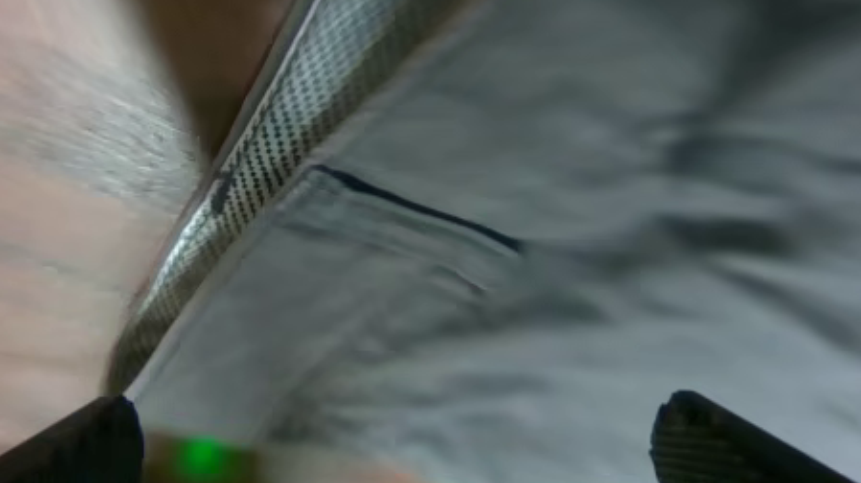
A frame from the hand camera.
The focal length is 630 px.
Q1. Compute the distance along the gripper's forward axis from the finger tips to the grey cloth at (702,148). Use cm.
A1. 3.6 cm.

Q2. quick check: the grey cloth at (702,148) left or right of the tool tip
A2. Right.

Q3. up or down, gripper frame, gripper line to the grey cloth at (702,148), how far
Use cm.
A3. Up by 3.2 cm.

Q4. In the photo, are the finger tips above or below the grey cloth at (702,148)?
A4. Below.

